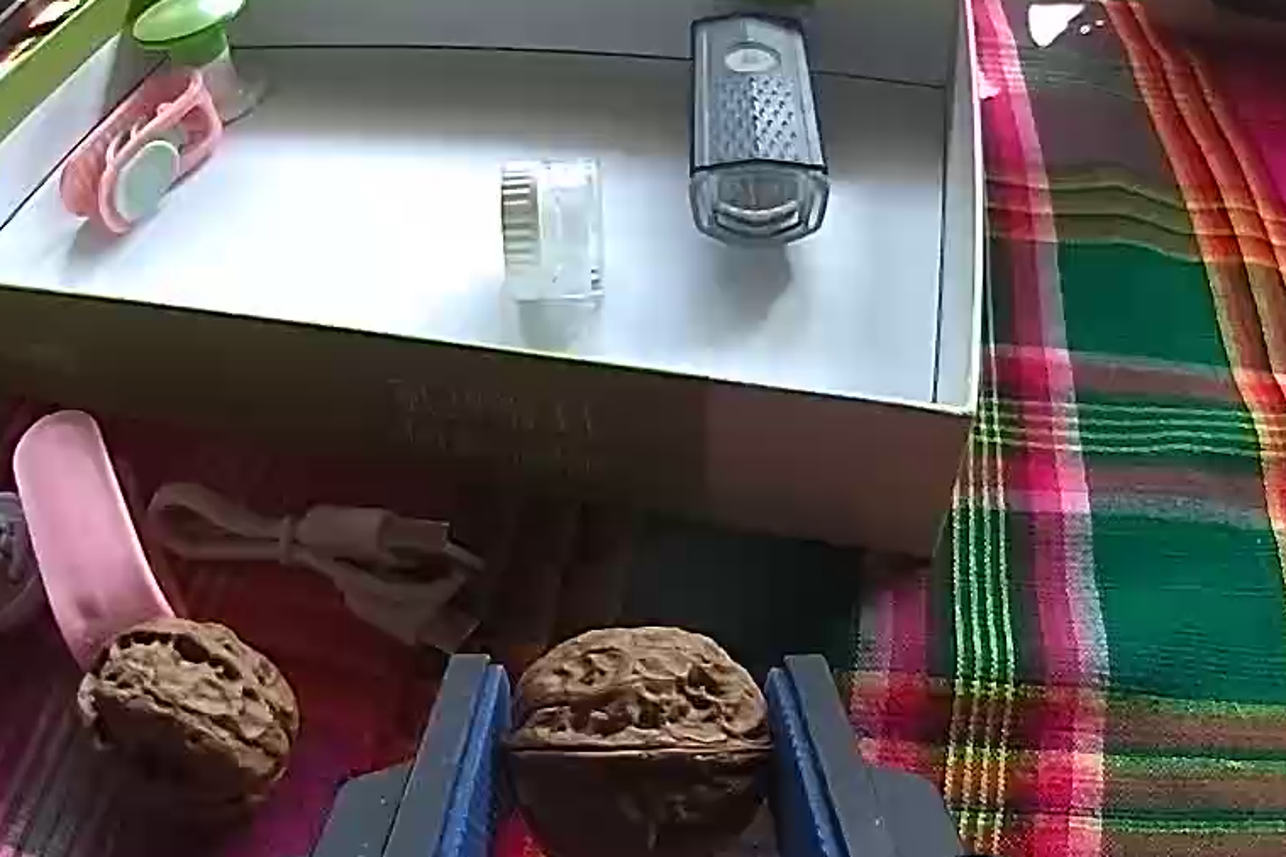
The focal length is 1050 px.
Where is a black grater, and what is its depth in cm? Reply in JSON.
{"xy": [756, 122], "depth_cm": 20.3}
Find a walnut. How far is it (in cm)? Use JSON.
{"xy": [643, 766], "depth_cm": 10.4}
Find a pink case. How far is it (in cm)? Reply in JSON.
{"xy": [83, 537], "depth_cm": 14.7}
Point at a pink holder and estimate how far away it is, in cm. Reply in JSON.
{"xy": [143, 165], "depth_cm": 23.1}
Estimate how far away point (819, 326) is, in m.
0.197
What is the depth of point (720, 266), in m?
0.209
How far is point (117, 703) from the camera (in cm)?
12.5
